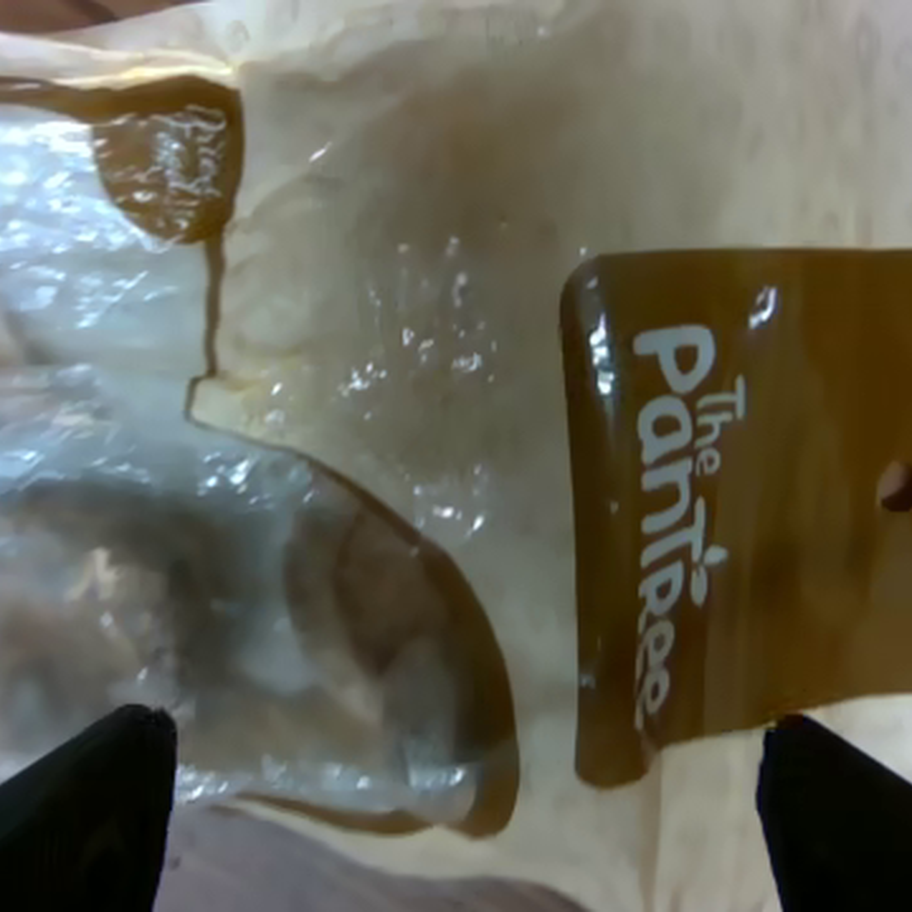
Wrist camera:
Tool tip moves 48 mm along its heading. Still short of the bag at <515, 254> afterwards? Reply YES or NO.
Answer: NO
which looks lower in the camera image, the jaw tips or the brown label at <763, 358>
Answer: the jaw tips
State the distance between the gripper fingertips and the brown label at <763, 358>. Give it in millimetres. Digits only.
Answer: 63
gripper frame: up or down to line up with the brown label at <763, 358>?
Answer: up
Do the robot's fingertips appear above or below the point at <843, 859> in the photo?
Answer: above
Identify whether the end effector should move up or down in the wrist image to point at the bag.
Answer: up
